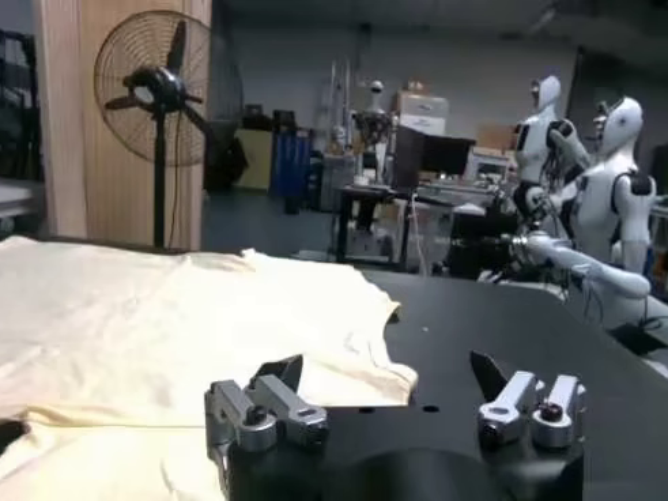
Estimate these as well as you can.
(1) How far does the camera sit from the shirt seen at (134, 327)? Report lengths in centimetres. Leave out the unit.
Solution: 44.2
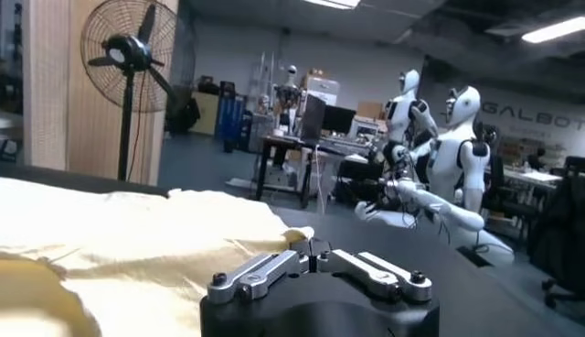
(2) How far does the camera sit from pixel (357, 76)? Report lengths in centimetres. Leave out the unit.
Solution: 692.7
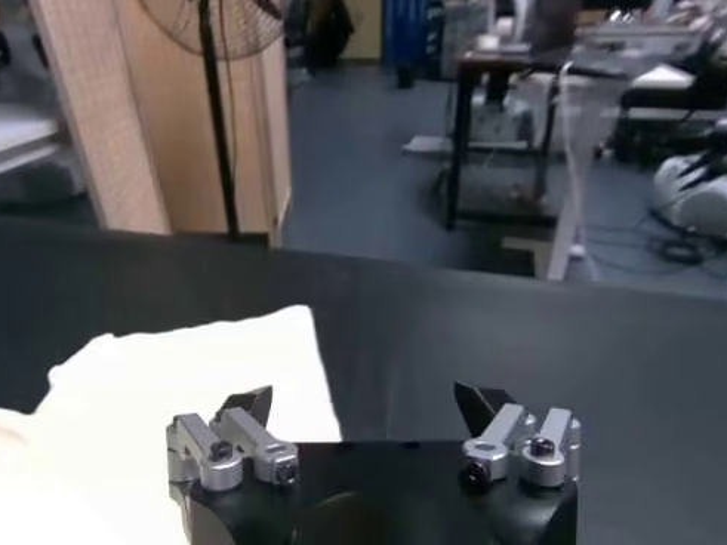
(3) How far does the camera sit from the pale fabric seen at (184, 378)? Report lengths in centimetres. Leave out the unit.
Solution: 31.1
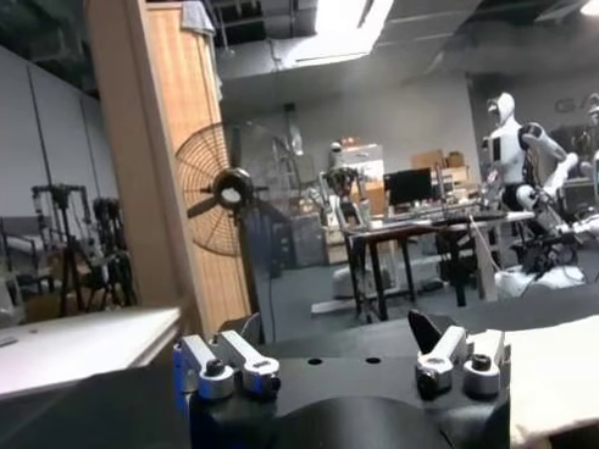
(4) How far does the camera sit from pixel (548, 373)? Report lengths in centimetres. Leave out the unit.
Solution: 35.2
